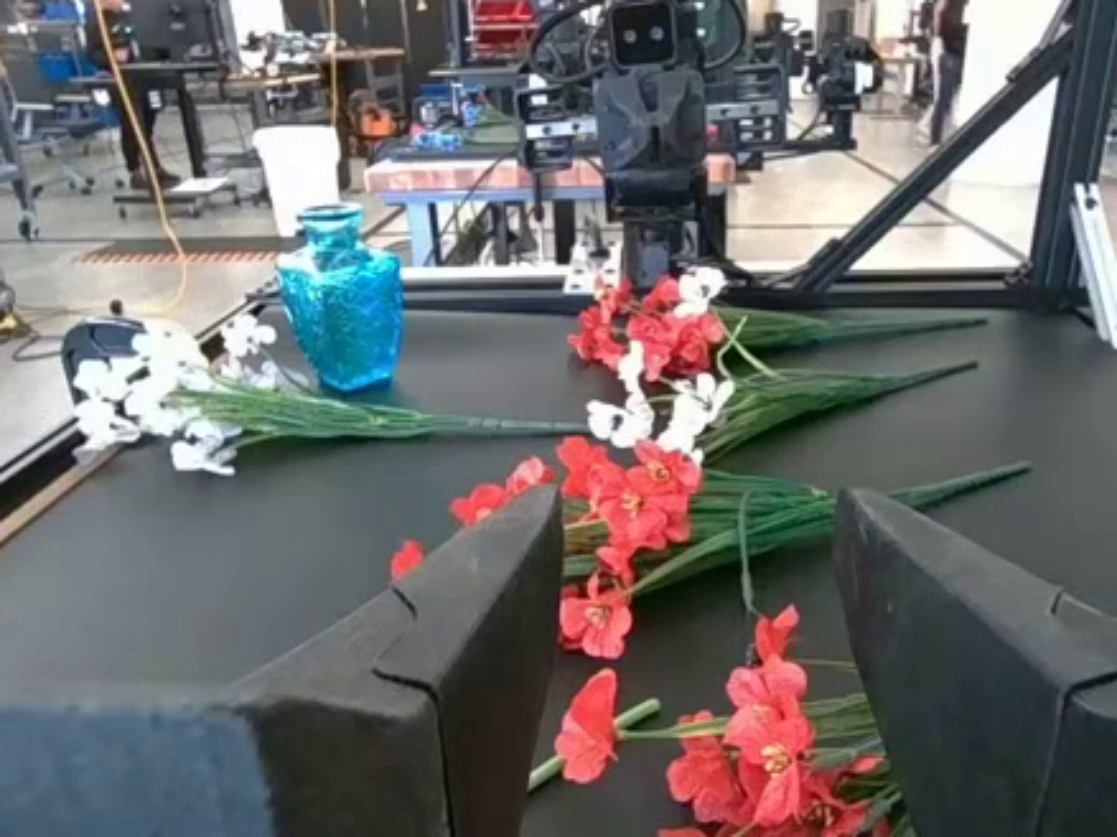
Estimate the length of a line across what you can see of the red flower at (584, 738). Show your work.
True size ≈ 2.9 cm
Opposite edges: (583, 782), (587, 683)
Apparent size = sqrt((587 - 583)^2 + (782 - 683)^2) = 99 px
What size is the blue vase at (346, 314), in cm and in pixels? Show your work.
True size ≈ 12.9 cm
Opposite edges: (327, 207), (360, 388)
Apparent size = sqrt((360 - 327)^2 + (388 - 207)^2) = 184 px
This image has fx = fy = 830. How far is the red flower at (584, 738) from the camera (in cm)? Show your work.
Distance = focal length * true size / apparent size = 830 * 2.9 / 99 = 24.3 cm
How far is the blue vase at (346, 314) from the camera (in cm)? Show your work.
Distance = focal length * true size / apparent size = 830 * 12.9 / 184 = 58.2 cm
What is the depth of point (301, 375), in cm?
62.2
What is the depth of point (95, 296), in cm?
364.6
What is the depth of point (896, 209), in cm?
70.8
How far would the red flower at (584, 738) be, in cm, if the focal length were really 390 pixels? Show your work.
Distance = focal length * true size / apparent size = 390 * 2.9 / 99 = 11.4 cm
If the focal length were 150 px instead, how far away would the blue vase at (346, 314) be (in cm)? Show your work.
Distance = focal length * true size / apparent size = 150 * 12.9 / 184 = 10.5 cm
